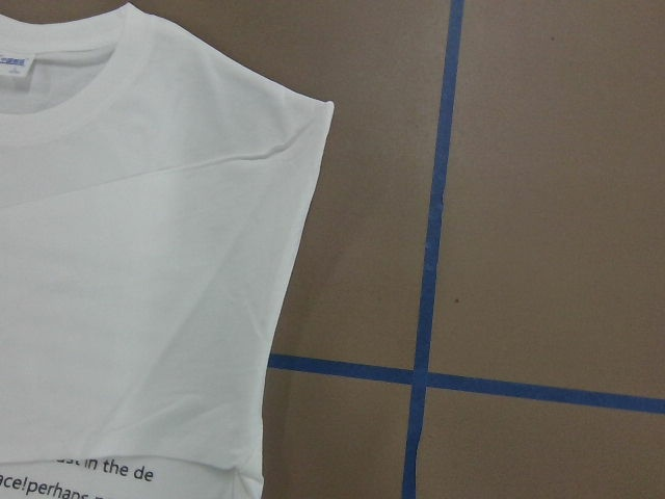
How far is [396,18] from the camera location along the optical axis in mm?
376

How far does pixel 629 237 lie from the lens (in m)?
0.348

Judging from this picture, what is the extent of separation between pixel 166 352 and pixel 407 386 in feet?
0.564

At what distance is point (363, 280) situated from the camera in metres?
0.349

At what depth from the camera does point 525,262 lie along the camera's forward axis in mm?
348

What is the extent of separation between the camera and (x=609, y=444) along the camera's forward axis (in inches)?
12.98

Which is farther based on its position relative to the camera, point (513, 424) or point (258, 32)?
point (258, 32)

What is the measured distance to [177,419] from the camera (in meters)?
0.334

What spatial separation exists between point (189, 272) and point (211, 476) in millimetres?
142

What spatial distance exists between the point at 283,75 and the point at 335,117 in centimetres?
5.3

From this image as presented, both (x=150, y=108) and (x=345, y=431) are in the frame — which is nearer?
(x=345, y=431)

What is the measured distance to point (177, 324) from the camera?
0.343 meters

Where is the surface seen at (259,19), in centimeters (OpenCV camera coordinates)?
(-5.9, -18.0, 37.9)

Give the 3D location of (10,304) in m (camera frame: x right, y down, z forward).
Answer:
(-0.236, 0.041, 0.350)

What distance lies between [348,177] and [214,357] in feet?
0.532

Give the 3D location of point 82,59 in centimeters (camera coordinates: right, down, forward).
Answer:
(-19.8, -14.8, 37.7)

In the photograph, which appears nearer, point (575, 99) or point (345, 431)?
point (345, 431)

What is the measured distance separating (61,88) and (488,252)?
0.350 m

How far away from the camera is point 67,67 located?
37.7cm

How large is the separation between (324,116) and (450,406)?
23.0 centimetres

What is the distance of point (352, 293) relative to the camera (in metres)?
0.348
